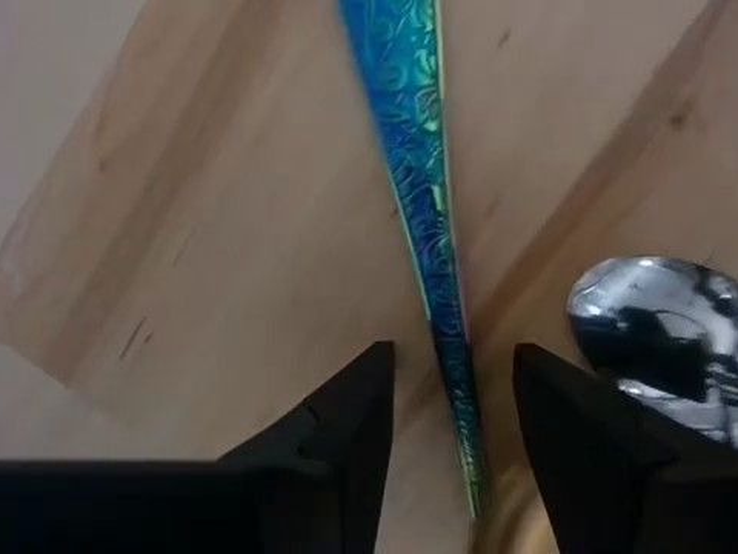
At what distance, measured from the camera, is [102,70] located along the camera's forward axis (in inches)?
4.07

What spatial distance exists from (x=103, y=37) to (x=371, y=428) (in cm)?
9.1

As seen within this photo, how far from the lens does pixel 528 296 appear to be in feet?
0.340

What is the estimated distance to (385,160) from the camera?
102mm

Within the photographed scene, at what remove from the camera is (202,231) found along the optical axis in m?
0.107

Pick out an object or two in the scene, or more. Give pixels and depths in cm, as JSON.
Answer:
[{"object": "silver spoon bowl", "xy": [689, 347], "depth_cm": 9.8}]

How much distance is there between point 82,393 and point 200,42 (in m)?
0.078

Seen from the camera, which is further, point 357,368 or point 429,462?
point 429,462

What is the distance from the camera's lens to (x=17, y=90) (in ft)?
0.345

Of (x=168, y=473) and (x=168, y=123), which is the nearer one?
(x=168, y=473)

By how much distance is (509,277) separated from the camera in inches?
4.07

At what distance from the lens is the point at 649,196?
9.9cm

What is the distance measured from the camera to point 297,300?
107 millimetres

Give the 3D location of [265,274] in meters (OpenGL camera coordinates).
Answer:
(-0.021, 0.000, -0.107)

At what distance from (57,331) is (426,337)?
0.259ft

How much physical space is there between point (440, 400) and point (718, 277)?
6.5cm

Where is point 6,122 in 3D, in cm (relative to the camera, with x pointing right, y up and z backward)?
(-7.2, 3.1, -10.6)

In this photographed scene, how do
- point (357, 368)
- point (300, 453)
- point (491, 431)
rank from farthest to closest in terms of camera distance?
point (491, 431), point (357, 368), point (300, 453)
